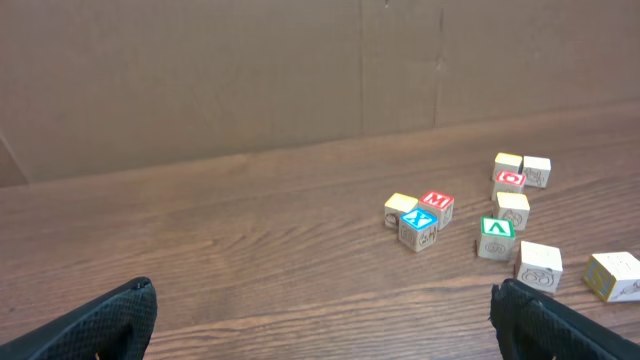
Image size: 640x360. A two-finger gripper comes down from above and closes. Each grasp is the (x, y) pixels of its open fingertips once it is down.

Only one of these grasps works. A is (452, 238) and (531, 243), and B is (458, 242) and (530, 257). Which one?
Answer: A

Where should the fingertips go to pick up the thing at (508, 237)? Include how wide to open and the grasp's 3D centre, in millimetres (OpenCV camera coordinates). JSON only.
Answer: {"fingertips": [[465, 240], [521, 248]], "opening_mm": 53, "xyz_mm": [177, 66, 334]}

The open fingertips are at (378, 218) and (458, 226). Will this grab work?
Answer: Yes

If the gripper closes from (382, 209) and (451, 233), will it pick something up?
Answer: Yes

